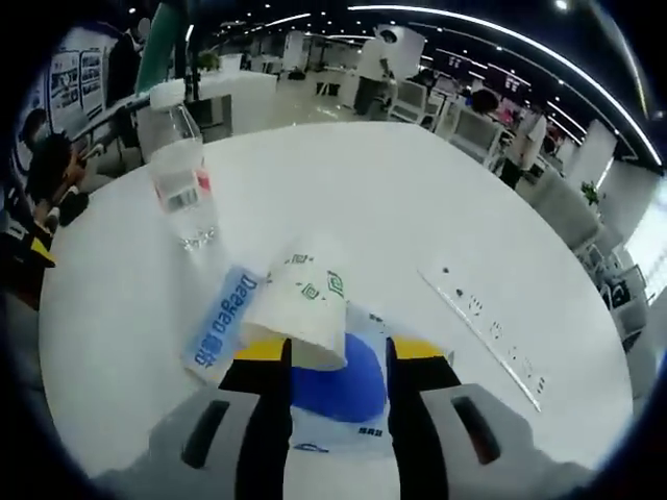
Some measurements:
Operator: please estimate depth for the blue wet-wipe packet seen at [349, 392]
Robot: 0.14 m.
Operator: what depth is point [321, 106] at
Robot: 3.38 m.
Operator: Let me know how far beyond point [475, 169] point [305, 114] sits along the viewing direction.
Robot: 2.38 m.
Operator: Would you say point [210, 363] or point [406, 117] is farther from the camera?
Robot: Point [406, 117].
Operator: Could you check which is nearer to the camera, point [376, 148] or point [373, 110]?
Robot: Point [376, 148].
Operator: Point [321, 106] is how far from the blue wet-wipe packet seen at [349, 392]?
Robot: 4.18 m.
